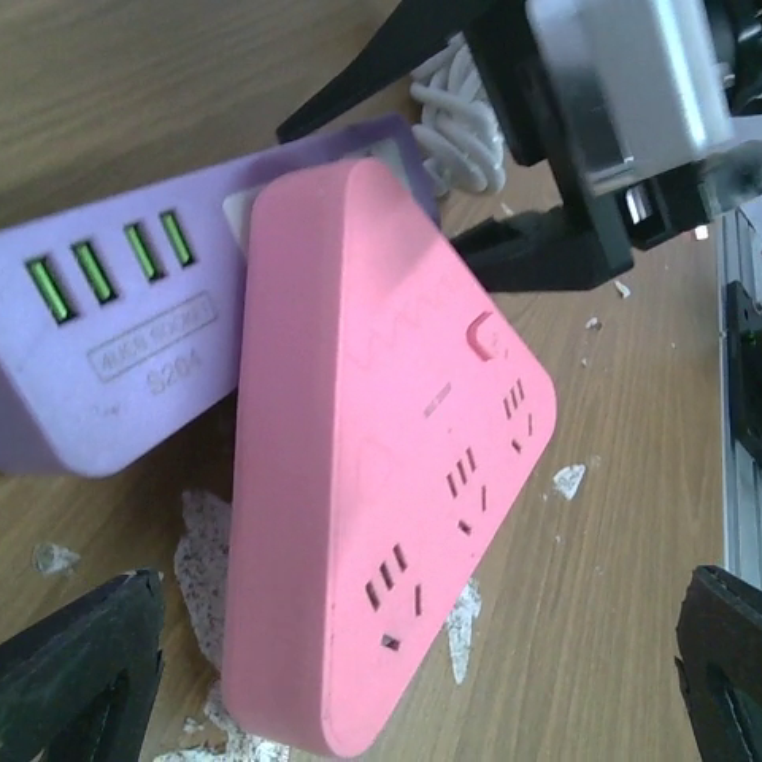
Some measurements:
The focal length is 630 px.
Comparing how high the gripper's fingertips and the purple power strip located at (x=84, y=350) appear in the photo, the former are lower.
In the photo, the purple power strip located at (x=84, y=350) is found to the left of the gripper.
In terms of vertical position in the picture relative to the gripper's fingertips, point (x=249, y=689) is further down.
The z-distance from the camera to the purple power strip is 117 mm.
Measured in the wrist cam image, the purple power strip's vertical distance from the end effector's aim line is 28 mm up.
